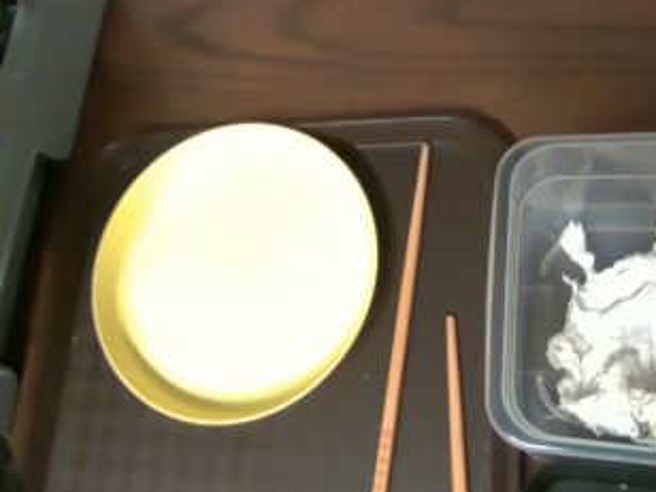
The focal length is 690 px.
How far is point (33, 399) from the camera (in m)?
0.445
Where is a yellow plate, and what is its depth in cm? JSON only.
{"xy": [237, 250], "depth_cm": 43.7}
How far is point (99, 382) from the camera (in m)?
0.436
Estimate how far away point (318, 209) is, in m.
0.429
